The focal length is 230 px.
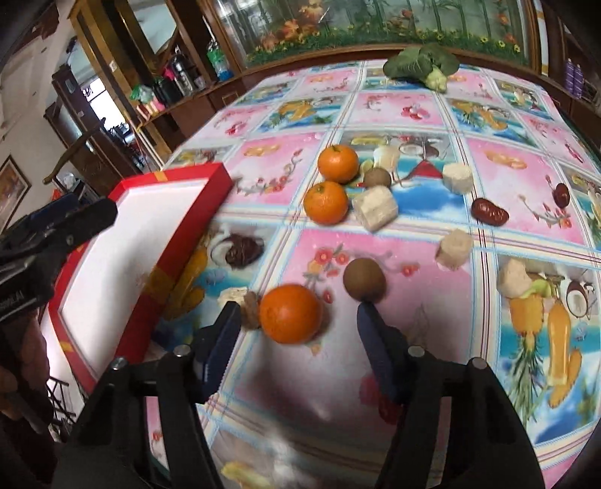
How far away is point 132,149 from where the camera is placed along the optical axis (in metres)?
2.865

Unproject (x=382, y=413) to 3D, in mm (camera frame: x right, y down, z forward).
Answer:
(42, 82, 87)

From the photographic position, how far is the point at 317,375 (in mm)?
109

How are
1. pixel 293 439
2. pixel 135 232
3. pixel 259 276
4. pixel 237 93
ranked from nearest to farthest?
1. pixel 293 439
2. pixel 259 276
3. pixel 135 232
4. pixel 237 93

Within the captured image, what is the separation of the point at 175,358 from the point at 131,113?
2.279 meters

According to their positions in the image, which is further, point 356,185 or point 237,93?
point 237,93

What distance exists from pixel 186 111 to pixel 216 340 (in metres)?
1.692

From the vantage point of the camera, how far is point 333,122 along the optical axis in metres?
0.265

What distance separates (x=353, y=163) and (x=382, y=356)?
14.6cm

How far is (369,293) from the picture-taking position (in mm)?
115

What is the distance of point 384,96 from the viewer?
28.8 centimetres

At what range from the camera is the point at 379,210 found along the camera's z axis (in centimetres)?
14.0

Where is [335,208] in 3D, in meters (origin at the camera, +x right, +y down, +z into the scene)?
(0.025, -0.027, 0.153)

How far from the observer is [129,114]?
4.471ft

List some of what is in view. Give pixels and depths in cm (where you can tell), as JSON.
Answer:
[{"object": "brown kiwi", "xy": [363, 279], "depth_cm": 11.5}, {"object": "patterned tablecloth", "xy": [406, 109], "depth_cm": 24.5}, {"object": "leafy green vegetable", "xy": [424, 63]}]

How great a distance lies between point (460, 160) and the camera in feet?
0.546

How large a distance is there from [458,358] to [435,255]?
0.065 metres

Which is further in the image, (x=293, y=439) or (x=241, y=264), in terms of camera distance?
(x=241, y=264)
